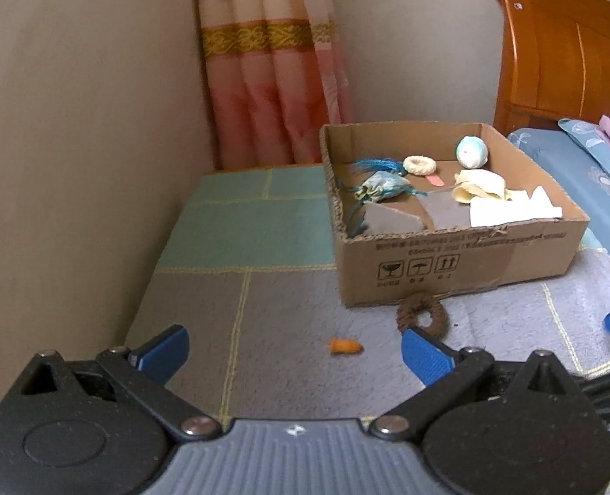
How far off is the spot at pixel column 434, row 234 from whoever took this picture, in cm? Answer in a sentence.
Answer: Seen from the camera, the spot at pixel column 434, row 234 lies at a depth of 22.6 cm.
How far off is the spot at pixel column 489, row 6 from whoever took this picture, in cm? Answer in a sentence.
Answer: Seen from the camera, the spot at pixel column 489, row 6 lies at a depth of 78.3 cm.
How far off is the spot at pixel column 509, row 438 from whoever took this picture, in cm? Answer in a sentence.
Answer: Seen from the camera, the spot at pixel column 509, row 438 lies at a depth of 4.8 cm.
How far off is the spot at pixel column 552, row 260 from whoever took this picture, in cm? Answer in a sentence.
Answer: Seen from the camera, the spot at pixel column 552, row 260 lies at a depth of 25.5 cm.
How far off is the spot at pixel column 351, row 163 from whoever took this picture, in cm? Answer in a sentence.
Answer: Seen from the camera, the spot at pixel column 351, row 163 lies at a depth of 44.5 cm.
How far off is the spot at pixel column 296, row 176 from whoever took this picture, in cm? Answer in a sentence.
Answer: Seen from the camera, the spot at pixel column 296, row 176 lies at a depth of 45.3 cm.
